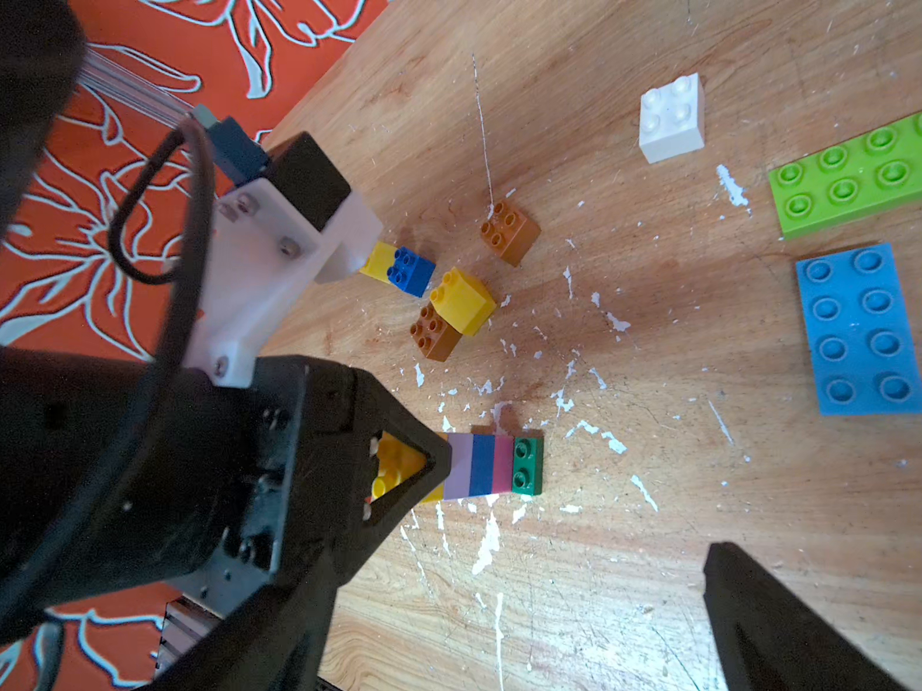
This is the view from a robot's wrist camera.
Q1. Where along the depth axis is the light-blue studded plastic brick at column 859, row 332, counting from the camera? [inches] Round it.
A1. 6 inches from the camera.

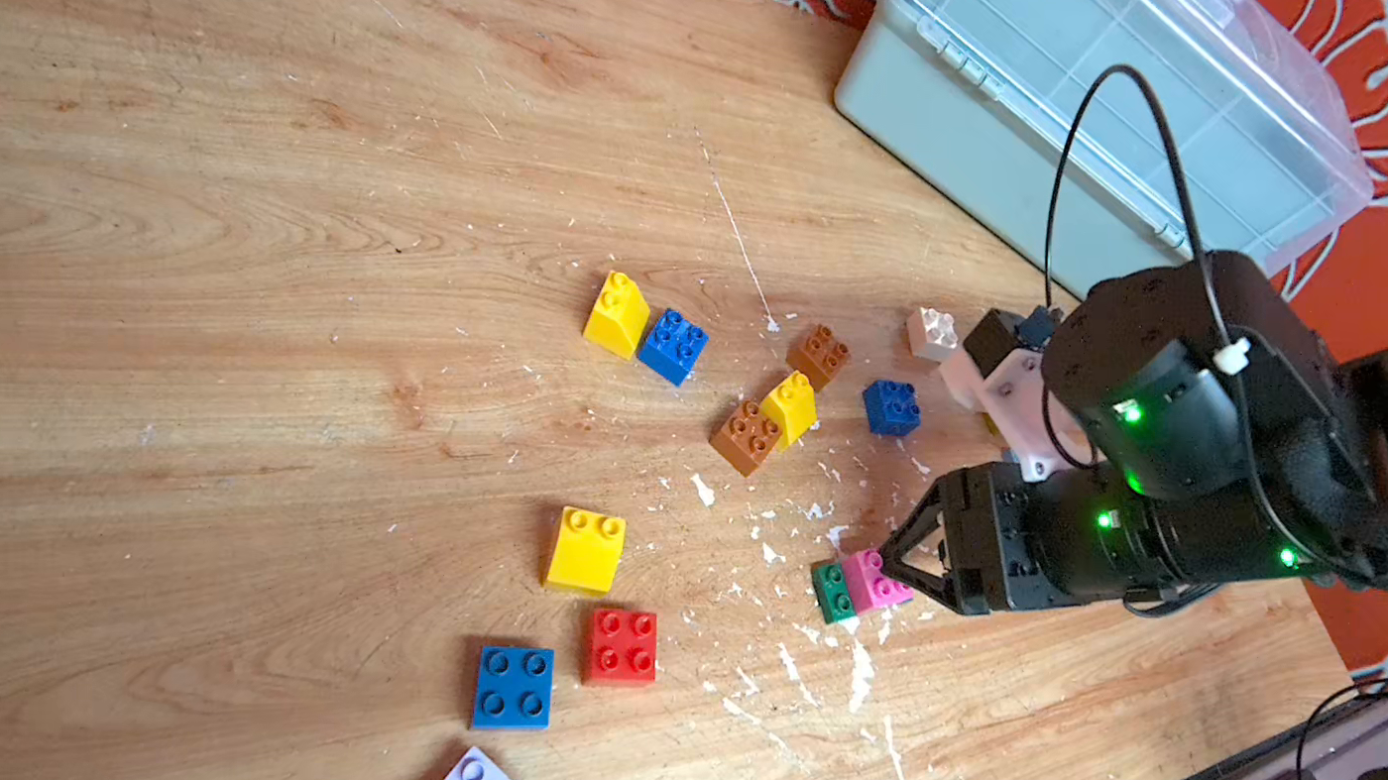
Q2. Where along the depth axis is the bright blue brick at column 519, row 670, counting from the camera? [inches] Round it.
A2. 12 inches from the camera.

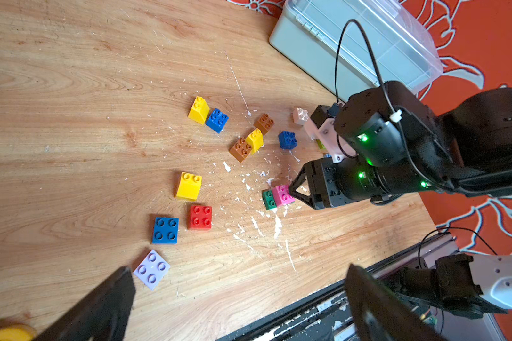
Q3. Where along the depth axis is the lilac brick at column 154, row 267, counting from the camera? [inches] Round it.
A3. 11 inches from the camera.

